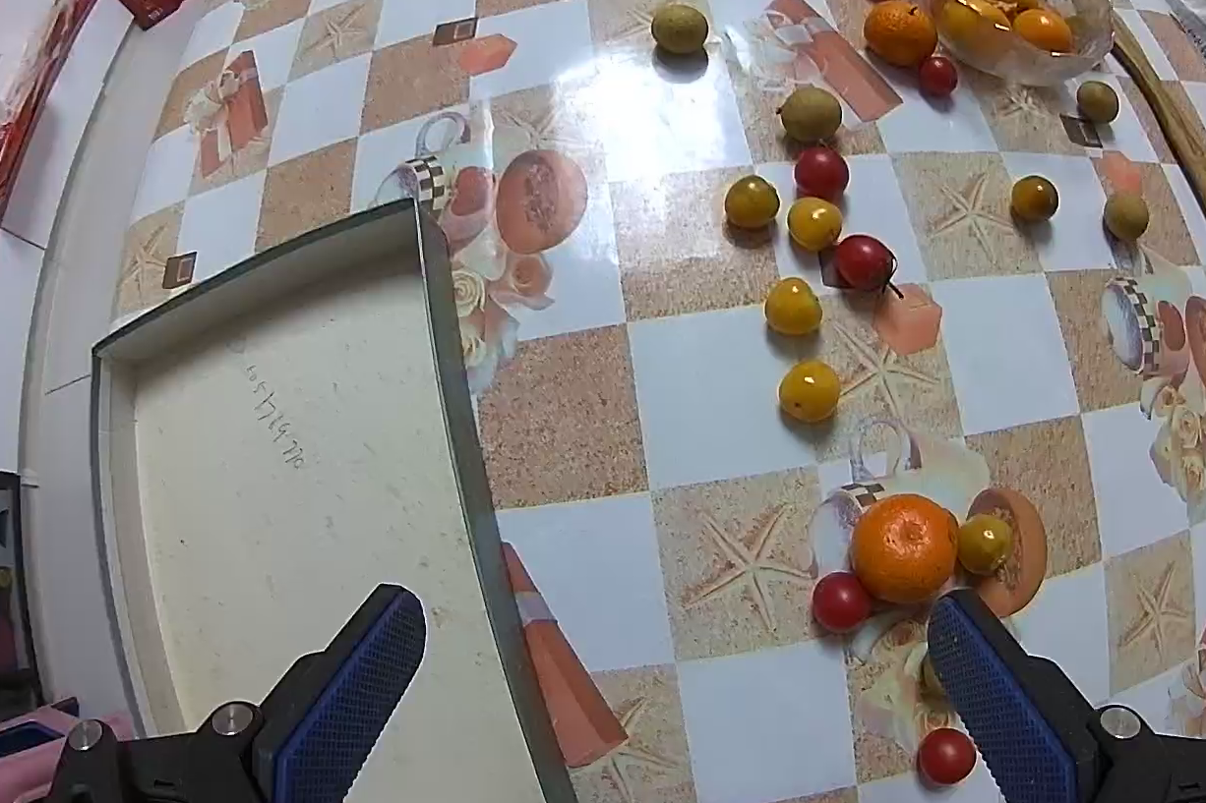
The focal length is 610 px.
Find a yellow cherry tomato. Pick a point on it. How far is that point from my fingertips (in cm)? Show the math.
Where the fingertips would meet: at (671, 572), depth ~ 13.1 cm
Yellow cherry tomato: at (812, 389), depth ~ 21.2 cm
Ahead = object depth - fingertip depth = 21.2 - 13.1 = 8.1 cm
Right of the fingertips ~ 5.0 cm
Down from the fingertips ~ -4.4 cm
Total distance = sqrt(ahead**2 + right**2 + down**2) = sqrt(8.1**2 + 5.0**2 + (-4.4)**2) = 10.5 cm
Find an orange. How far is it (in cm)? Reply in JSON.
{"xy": [904, 536], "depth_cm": 19.0}
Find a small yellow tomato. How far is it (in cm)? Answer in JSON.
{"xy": [790, 306], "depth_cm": 21.7}
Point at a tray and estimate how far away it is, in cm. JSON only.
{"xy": [286, 456], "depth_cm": 22.5}
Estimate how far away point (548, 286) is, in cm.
23.9
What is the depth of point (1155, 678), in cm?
19.8
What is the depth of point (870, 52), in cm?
25.6
